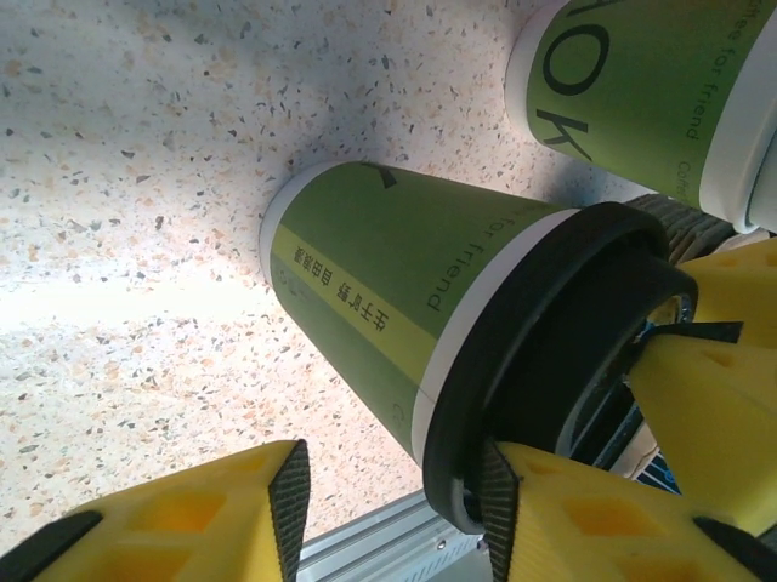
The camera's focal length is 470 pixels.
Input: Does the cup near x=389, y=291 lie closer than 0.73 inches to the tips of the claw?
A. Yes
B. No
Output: B. No
